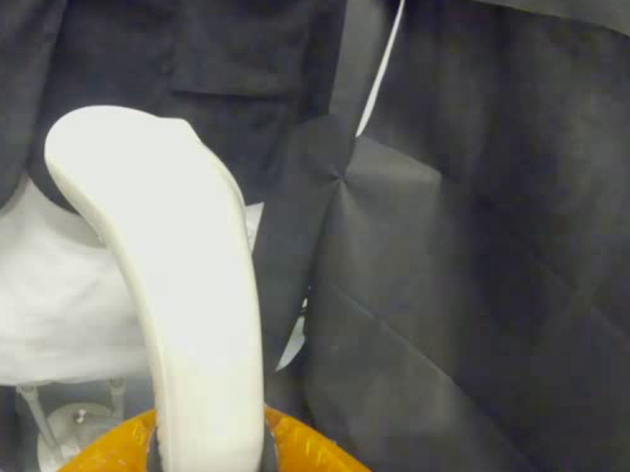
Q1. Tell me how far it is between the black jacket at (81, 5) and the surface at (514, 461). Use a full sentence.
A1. The 3D distance between the black jacket at (81, 5) and the surface at (514, 461) comes to 972 millimeters.

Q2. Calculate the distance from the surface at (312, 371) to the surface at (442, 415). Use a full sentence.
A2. The actual distance between the surface at (312, 371) and the surface at (442, 415) is close to 382 millimeters.

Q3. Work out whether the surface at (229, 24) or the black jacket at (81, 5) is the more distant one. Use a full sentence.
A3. Looking at the surface at (229, 24) and the black jacket at (81, 5), the one further back is the surface at (229, 24).

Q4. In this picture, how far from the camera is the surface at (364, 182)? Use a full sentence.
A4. The surface at (364, 182) lies at roughly 860 millimeters from the camera.

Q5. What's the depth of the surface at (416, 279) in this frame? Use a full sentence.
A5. Along the camera's viewing axis, the surface at (416, 279) is 835 millimeters out.

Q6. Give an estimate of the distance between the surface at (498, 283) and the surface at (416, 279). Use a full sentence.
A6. The surface at (498, 283) and the surface at (416, 279) are 195 millimeters apart.

